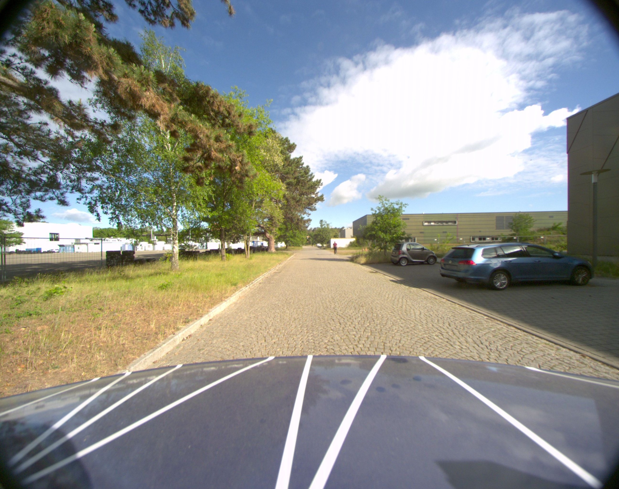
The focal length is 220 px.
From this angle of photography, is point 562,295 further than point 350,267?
No

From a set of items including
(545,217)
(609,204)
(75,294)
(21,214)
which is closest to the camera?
(75,294)

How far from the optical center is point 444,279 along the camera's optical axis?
7.93 metres

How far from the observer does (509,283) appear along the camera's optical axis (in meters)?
6.82

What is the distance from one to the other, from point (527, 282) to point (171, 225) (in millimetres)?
14476

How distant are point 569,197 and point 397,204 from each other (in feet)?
38.6

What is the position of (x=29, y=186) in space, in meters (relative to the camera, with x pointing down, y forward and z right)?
(-1.89, 6.80, -8.80)

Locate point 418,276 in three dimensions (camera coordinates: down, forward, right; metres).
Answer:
(1.46, 10.71, 5.33)

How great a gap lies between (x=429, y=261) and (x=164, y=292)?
14430 millimetres

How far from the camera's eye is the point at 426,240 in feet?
228

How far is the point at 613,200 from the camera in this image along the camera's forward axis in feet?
44.0

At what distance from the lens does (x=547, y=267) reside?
6.85 metres

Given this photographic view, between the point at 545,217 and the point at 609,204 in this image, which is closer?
the point at 609,204

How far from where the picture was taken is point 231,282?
7824mm

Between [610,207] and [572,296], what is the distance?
46.0 feet

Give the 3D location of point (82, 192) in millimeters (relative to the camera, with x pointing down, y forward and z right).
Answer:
(-1856, 7354, -7714)

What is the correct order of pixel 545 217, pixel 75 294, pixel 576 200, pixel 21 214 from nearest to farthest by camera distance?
1. pixel 75 294
2. pixel 21 214
3. pixel 576 200
4. pixel 545 217

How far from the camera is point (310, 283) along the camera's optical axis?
9.16 meters

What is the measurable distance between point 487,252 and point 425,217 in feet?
231

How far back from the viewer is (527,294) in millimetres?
6759

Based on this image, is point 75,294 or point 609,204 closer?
point 75,294

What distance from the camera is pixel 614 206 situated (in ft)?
43.9

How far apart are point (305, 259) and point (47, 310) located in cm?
1882
